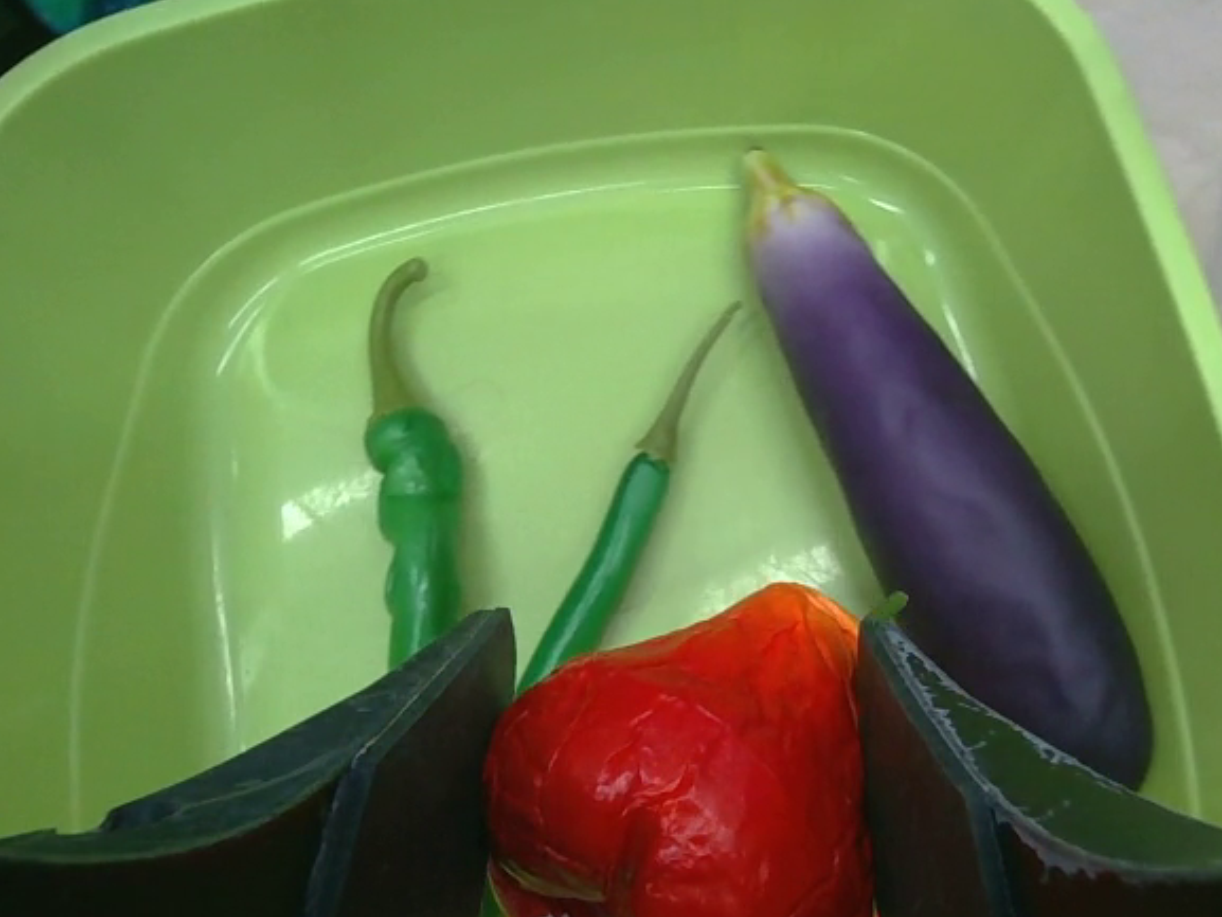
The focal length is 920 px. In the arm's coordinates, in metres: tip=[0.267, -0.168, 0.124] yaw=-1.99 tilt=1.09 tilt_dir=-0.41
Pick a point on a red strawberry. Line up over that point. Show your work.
Red strawberry: pixel (691, 786)
Where the gripper would land: (686, 633)
Gap right in the picture ≈ 0.003 m
Gap up in the picture ≈ -0.021 m
Picture right, in the arm's axes = (cos(yaw), sin(yaw)) = (cos(-1.99), sin(-1.99)) = (-0.407, -0.913)
Picture up, in the arm's axes = (-sin(yaw), cos(yaw)) = (0.913, -0.407)
Move = gap right * picture right + gap up * picture up = 0.003 * (-0.407, -0.913) + (-0.021) * (0.913, -0.407) = (-0.020, 0.006) m
New position = tip + move = (0.267, -0.168) + (-0.020, 0.006) = (0.247, -0.162) m
Distance to move = sqrt((-0.020)^2 + 0.006^2) = 0.021 m
Already lined up (within 0.02 m)? 0.021 >= 0.02, so no
